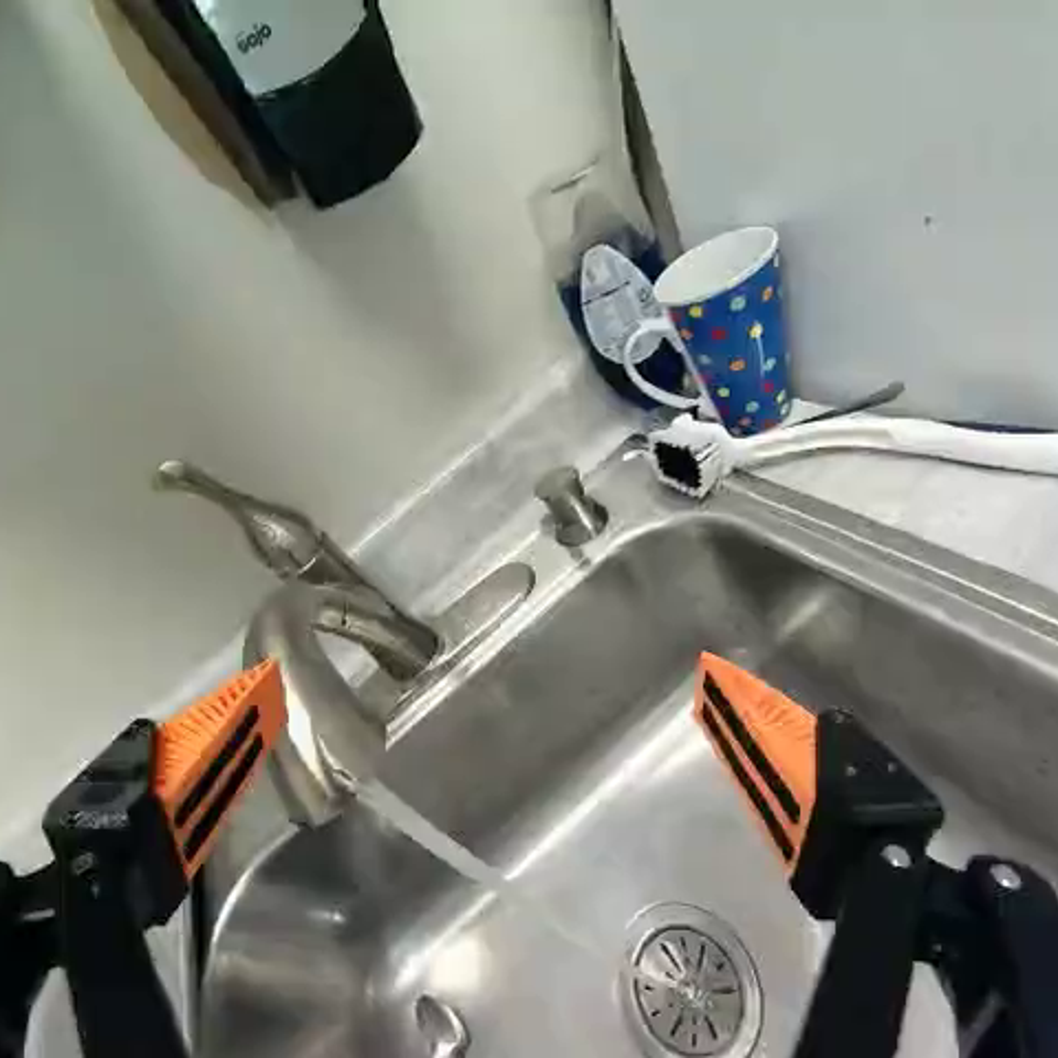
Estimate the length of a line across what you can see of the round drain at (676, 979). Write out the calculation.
Actual span: about 10.4 cm
Opposite edges: (624, 979), (759, 979)
Span in the image = 759 - 624 = 135 px
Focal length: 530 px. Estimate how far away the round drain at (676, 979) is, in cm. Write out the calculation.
Depth = focal length * actual span / span in the image = 530 * 10.4 / 135 = 40.8 cm
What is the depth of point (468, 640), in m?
0.462
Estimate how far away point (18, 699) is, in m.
0.446
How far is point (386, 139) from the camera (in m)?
0.311
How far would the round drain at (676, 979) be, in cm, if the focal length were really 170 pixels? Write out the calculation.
Depth = focal length * actual span / span in the image = 170 * 10.4 / 135 = 13.1 cm
